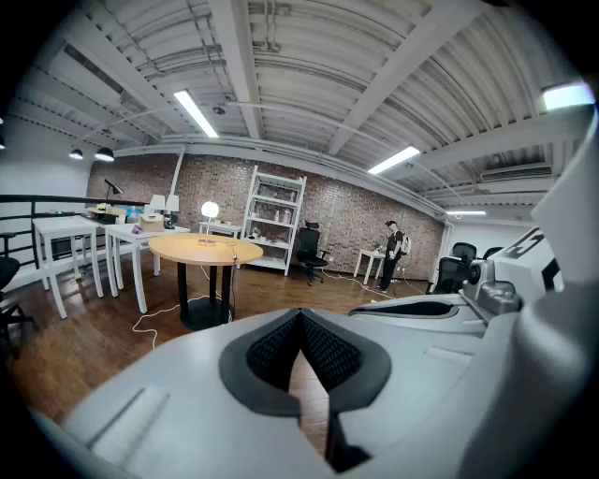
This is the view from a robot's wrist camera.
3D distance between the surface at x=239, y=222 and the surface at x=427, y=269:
6.33 meters
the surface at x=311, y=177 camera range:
3.20 meters
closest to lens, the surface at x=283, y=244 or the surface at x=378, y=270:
The surface at x=283, y=244
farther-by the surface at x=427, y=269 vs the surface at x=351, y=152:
1.14 meters
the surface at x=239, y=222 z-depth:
3.12 meters
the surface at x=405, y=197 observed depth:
3.61 meters
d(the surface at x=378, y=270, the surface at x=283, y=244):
2.81 meters
